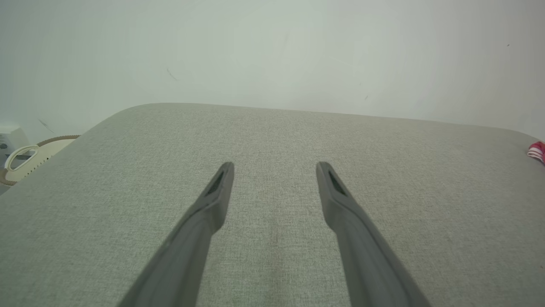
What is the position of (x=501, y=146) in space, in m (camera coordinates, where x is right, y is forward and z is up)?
(0.451, 0.380, 0.006)

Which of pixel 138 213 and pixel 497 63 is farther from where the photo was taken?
pixel 497 63

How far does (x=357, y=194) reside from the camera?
0.229 meters

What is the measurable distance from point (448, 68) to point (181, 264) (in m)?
0.774

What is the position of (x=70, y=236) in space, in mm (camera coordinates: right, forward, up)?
(-172, 171, -76)

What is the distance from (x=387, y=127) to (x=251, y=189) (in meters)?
0.310

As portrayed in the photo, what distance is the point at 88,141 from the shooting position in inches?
11.98

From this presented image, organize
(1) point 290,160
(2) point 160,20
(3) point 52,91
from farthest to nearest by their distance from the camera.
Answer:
(3) point 52,91, (2) point 160,20, (1) point 290,160

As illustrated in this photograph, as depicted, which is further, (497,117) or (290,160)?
(497,117)

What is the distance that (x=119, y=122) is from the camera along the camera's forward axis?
35.8 cm

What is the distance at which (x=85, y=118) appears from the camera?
0.610m

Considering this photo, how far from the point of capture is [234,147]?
0.289 meters

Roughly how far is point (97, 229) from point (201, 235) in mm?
172

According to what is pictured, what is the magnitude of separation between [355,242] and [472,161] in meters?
0.377

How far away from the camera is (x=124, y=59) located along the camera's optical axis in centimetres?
53.2

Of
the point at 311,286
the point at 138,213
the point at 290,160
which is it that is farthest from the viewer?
the point at 290,160

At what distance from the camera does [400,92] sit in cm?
59.6

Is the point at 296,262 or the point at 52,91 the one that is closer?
the point at 296,262

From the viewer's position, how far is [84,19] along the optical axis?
1.581 feet

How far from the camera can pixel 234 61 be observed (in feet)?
1.781

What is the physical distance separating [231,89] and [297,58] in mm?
197

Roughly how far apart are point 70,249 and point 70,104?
638mm

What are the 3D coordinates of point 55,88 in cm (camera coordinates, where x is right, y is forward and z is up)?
(-61.6, 56.2, 17.1)
